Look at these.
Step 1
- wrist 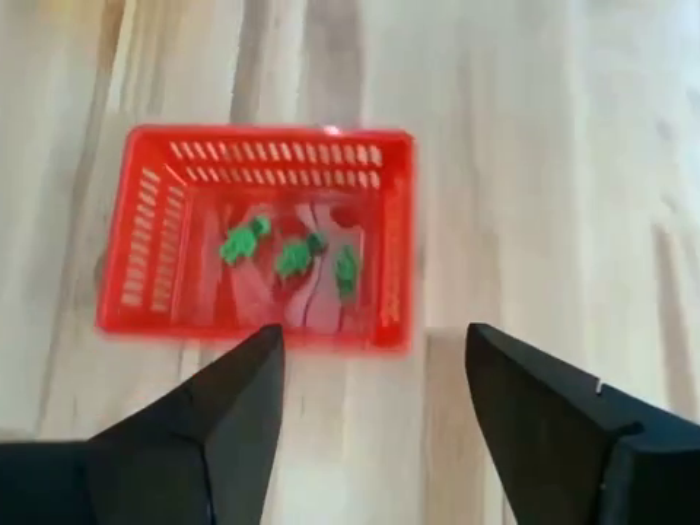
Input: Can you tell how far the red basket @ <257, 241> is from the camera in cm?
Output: 28.6
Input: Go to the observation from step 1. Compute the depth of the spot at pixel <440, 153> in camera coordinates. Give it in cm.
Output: 29.7
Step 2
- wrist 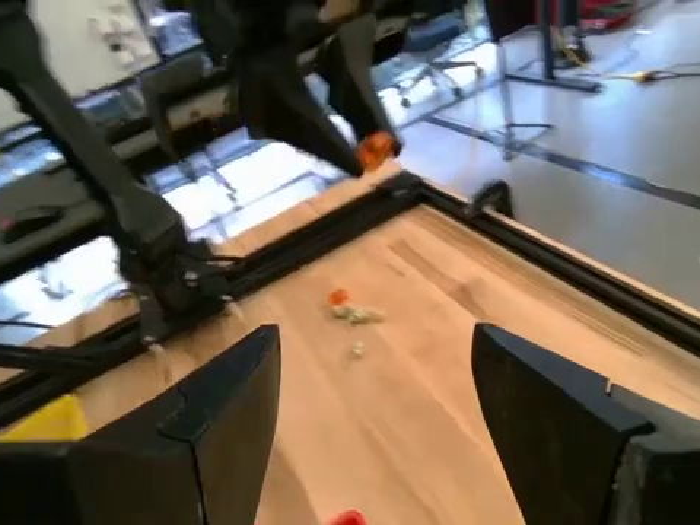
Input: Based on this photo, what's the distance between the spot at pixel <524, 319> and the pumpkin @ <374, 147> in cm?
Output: 28.0
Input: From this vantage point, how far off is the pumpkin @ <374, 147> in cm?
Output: 25.9
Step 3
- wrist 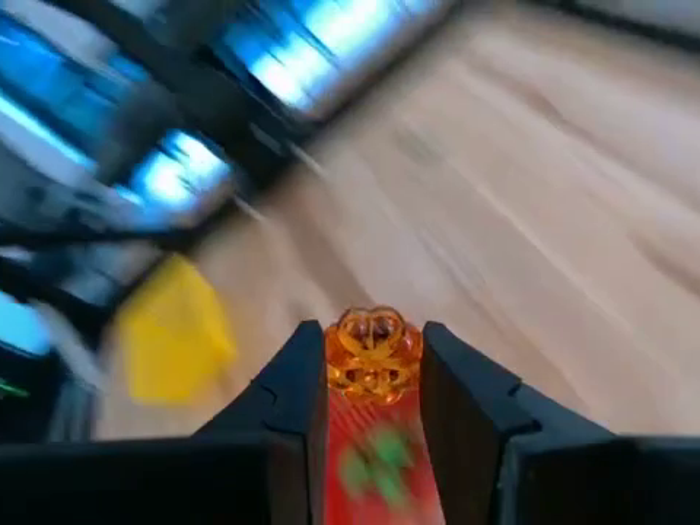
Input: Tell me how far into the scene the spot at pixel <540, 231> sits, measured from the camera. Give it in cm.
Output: 37.1
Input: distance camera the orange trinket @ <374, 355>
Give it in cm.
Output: 9.9
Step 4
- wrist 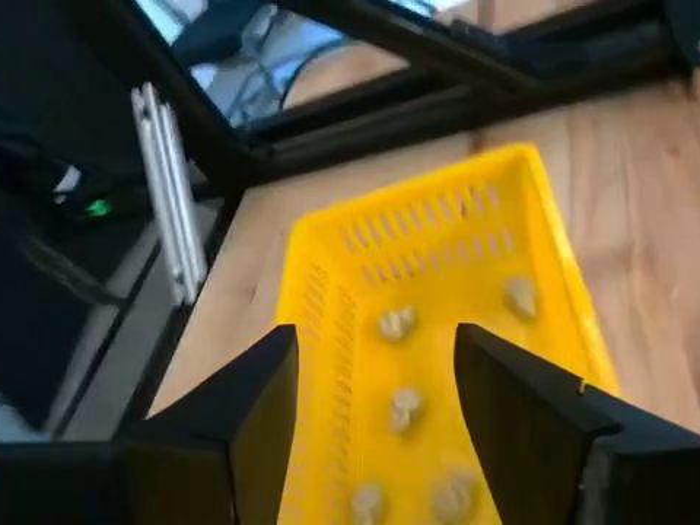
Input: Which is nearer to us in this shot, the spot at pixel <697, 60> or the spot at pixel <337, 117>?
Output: spot at pixel <697, 60>
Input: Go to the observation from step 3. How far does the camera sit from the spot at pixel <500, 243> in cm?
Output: 38.6
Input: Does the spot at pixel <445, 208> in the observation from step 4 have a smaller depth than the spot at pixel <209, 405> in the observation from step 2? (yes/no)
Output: No.
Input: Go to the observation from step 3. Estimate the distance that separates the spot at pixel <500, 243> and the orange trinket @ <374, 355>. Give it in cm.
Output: 31.3
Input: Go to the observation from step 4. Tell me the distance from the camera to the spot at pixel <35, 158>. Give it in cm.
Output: 45.3
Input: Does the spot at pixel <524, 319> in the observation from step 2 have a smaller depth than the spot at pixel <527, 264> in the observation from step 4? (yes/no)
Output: No.
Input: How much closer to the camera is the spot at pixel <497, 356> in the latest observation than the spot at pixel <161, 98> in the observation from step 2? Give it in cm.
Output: 15.6
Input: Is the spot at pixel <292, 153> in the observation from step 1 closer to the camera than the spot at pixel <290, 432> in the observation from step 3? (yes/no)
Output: No.
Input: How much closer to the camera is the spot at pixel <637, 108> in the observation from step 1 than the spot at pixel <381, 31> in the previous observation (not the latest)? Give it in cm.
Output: 40.3
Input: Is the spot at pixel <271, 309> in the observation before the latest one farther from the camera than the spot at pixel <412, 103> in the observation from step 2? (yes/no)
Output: No.
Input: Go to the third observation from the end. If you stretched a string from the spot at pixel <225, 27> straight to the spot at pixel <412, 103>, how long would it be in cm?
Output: 342.7
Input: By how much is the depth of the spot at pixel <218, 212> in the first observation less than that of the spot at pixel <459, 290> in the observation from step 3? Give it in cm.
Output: 9.1
